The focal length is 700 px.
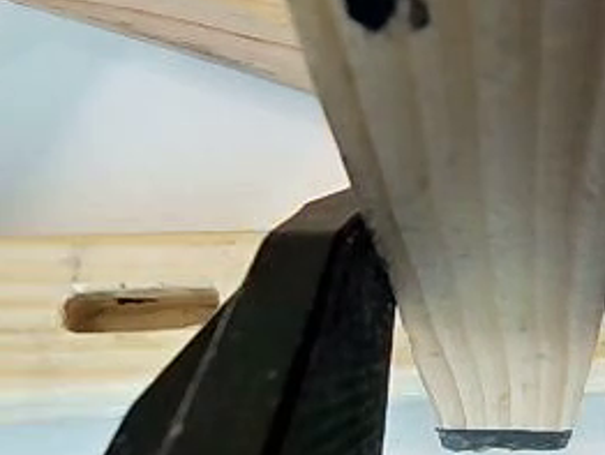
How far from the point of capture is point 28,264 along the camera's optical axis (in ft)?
0.57

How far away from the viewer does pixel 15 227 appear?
205mm

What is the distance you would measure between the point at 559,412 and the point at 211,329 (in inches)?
2.61

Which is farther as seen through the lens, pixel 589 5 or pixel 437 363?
pixel 437 363

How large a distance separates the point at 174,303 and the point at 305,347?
0.348 feet

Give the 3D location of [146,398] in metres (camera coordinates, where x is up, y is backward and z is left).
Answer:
(-0.014, -0.068, 0.013)

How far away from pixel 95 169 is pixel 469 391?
0.448ft

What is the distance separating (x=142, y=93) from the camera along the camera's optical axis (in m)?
0.22

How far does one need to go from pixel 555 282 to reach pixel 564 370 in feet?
0.09

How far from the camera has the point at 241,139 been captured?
0.684ft

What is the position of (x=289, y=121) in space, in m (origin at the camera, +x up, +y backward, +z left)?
(0.031, -0.209, 0.004)

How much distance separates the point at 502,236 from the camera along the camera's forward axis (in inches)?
2.80

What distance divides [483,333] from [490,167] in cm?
3.6

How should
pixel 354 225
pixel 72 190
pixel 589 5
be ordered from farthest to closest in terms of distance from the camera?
pixel 72 190 → pixel 354 225 → pixel 589 5

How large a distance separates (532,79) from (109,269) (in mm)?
133

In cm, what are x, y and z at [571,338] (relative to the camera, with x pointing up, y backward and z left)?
(-1.5, -8.9, -3.5)

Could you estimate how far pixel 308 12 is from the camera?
0.177 ft

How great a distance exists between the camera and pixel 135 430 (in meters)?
0.07

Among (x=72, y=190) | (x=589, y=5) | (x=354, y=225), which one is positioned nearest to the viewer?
(x=589, y=5)

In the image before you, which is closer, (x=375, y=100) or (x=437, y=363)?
(x=375, y=100)

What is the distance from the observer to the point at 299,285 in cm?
7.3

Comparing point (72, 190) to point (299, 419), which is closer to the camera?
point (299, 419)

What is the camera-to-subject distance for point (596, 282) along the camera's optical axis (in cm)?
7.6
